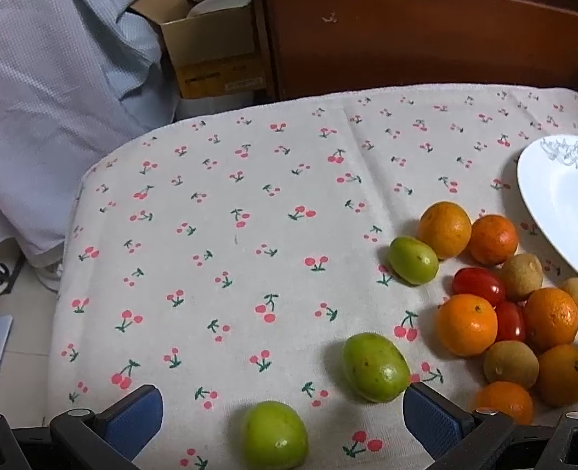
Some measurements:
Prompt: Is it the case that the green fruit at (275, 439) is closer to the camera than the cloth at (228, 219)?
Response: Yes.

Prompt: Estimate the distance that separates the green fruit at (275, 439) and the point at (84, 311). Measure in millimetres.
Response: ~156 millimetres.

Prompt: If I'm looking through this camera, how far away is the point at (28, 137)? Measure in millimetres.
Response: ~476 millimetres.

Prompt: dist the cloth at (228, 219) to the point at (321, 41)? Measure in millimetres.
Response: ~243 millimetres.

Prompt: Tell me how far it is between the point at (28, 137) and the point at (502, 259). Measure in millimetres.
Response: ~571 millimetres.

